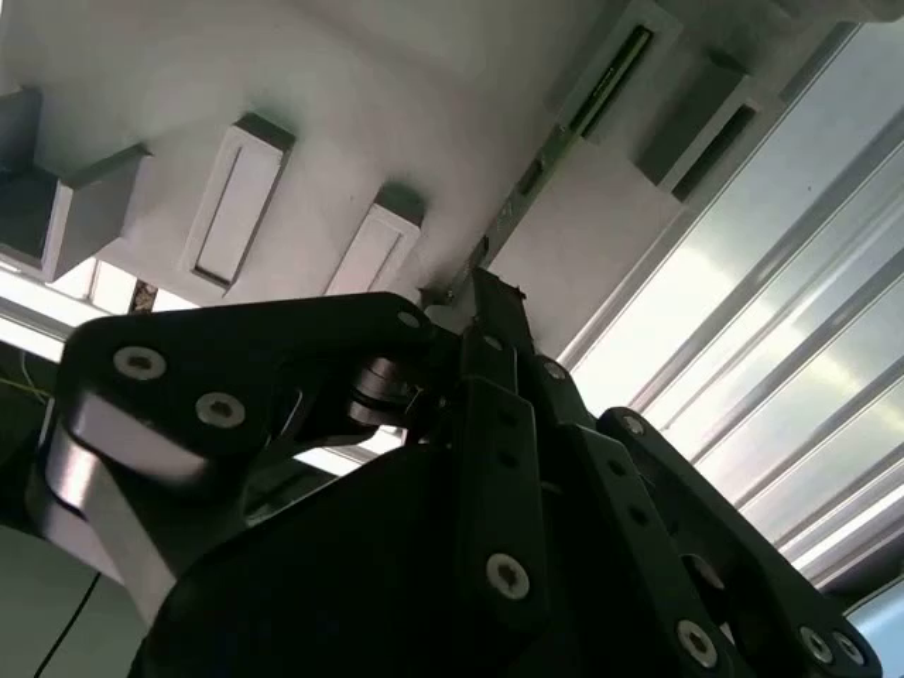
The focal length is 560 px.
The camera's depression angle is 56°.
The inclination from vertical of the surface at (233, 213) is 88°.
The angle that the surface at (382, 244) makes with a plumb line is 87°.
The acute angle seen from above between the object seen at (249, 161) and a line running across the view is 60°.
